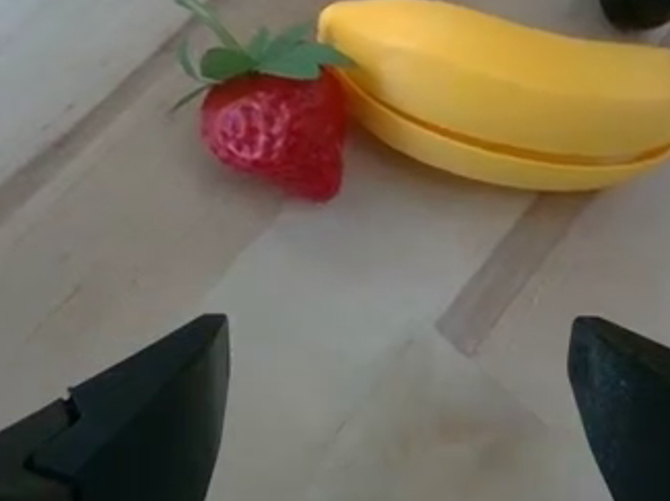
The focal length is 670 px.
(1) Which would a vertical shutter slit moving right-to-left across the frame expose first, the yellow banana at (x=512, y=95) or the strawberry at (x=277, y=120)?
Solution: The yellow banana.
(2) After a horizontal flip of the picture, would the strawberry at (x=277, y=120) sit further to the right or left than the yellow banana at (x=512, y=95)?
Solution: Right.
